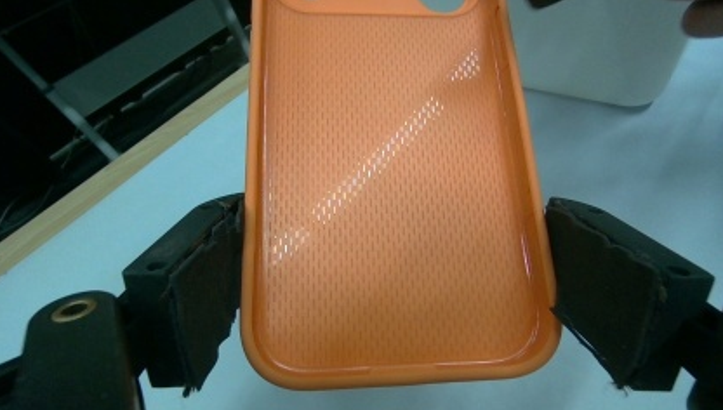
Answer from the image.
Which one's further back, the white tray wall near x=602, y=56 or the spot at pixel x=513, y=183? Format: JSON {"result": "white tray wall near x=602, y=56"}
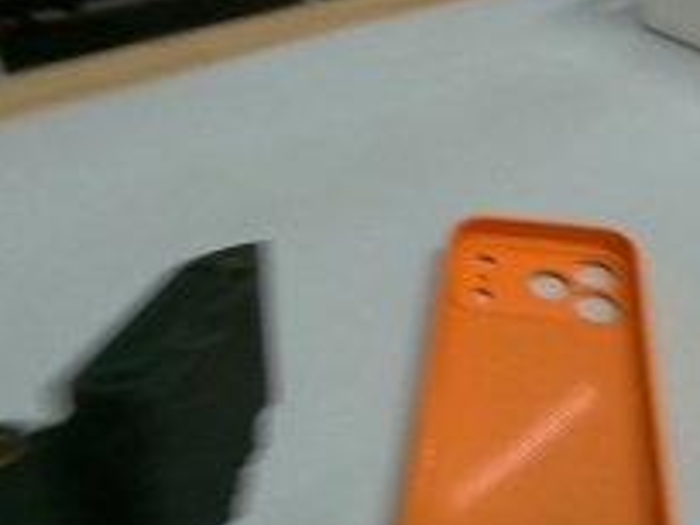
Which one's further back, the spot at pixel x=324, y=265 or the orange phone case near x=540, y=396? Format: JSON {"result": "spot at pixel x=324, y=265"}
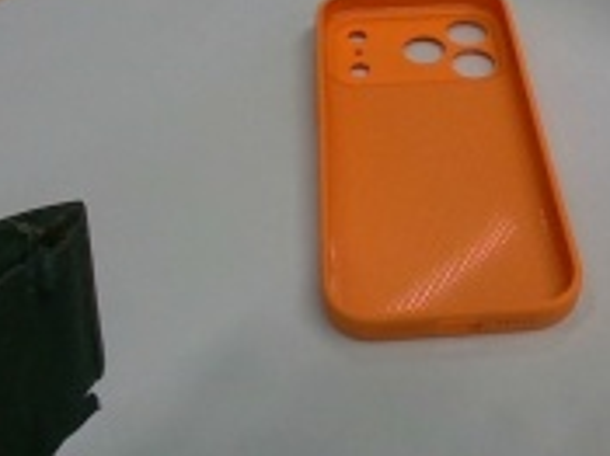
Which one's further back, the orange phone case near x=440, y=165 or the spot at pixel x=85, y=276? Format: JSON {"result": "orange phone case near x=440, y=165"}
